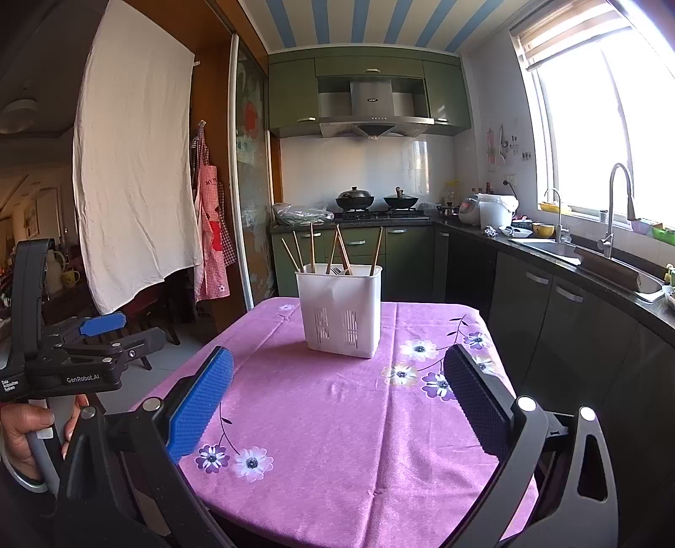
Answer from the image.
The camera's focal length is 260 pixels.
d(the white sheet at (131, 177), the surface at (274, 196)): 145 cm
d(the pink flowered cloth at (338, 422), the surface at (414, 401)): 12 cm
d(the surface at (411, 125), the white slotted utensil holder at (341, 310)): 200 cm
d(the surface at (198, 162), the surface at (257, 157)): 58 cm
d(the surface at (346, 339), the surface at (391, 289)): 170 cm
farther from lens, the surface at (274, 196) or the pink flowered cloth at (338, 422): The surface at (274, 196)
